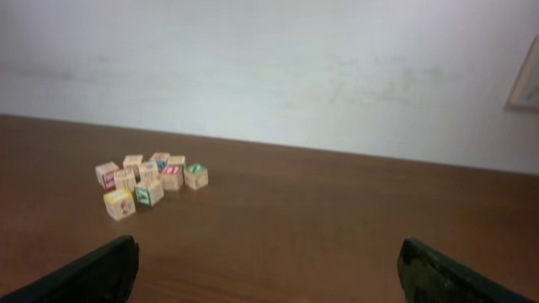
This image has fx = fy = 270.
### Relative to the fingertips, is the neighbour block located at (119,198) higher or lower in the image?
higher

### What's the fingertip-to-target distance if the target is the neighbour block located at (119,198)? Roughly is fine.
363 mm

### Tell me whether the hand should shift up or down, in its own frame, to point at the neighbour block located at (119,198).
down

